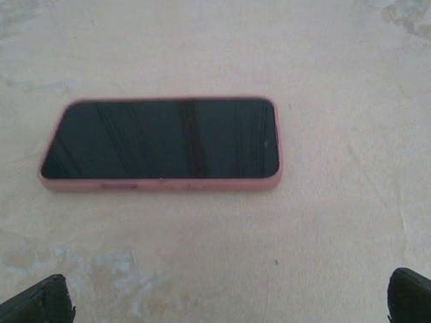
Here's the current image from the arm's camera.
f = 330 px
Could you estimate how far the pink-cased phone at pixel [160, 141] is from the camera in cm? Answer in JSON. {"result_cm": 21.3}
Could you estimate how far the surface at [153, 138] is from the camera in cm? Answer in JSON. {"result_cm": 21.5}
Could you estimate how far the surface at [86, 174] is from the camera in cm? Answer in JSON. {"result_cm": 20.1}
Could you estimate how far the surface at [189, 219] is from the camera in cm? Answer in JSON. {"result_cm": 19.0}
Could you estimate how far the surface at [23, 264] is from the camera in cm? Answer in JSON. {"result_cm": 17.9}
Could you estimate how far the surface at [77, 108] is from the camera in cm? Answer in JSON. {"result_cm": 23.6}
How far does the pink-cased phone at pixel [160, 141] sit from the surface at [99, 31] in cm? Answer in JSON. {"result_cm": 16.2}
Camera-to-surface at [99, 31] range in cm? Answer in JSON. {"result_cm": 31.1}
